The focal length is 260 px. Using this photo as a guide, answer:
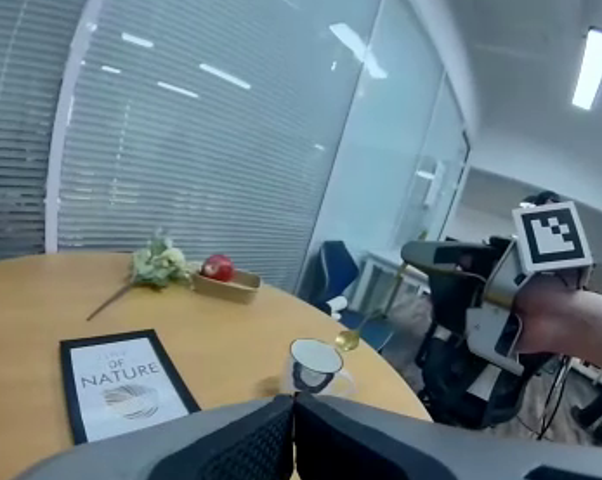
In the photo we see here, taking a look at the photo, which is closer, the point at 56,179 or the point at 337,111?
the point at 56,179

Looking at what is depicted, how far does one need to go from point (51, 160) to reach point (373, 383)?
35.43 inches

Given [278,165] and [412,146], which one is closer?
[278,165]

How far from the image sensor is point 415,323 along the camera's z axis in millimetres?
2738

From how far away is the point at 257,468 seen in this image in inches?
2.71

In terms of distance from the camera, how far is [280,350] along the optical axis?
0.476 meters

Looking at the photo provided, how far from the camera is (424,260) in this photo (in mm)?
279

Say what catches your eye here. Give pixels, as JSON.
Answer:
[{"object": "spoon", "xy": [347, 337]}, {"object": "cup", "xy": [314, 363]}]

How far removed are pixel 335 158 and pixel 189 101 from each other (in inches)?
29.90

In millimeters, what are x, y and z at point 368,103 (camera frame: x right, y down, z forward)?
(363, -733, 1321)

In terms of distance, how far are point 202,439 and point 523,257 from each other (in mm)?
264

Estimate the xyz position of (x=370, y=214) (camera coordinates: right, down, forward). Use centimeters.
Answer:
(46.7, -17.8, 174.9)

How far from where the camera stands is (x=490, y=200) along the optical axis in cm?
349.7

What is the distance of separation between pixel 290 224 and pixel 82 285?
89.0cm

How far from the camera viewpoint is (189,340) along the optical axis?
0.418 metres

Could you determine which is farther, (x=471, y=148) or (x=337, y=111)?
(x=471, y=148)

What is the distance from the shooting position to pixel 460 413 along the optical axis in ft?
2.929

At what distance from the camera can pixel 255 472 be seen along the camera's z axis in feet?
0.222
